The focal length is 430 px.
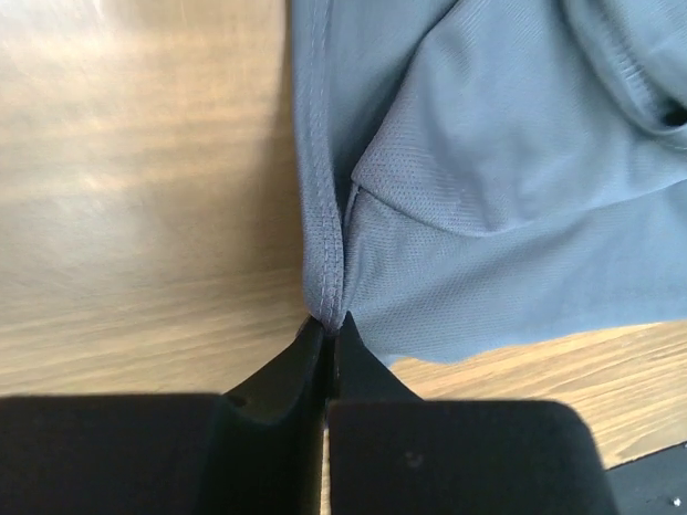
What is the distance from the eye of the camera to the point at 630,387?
0.883 feet

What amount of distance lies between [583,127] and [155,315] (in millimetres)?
171

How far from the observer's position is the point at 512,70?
145 millimetres

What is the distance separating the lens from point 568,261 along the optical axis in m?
0.186

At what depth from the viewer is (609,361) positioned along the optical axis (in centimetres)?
24.8

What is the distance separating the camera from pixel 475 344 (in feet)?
0.597

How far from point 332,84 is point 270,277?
0.069 meters

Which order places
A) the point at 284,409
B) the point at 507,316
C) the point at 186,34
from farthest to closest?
the point at 507,316
the point at 186,34
the point at 284,409

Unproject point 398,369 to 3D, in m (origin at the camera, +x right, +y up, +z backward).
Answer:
(0.026, -0.052, -0.199)

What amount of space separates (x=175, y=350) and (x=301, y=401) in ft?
0.336

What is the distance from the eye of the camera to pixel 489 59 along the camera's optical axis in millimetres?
140

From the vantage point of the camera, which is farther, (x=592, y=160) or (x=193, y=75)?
(x=592, y=160)

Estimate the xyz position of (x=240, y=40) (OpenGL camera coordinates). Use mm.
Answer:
(-28, 60, -120)

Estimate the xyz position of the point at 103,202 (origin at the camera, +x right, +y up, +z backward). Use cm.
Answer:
(-7.1, 1.6, -12.9)

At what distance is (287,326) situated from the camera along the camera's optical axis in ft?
0.555

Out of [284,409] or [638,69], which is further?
[638,69]

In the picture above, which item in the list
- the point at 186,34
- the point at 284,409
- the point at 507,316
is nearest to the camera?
the point at 284,409

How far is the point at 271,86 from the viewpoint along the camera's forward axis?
0.418 feet

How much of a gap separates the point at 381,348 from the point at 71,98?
0.414 ft

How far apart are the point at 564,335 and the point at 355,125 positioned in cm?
14.6

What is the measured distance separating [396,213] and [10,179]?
113mm

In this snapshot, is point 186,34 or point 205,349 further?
point 205,349

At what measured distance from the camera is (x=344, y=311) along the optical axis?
0.139 metres
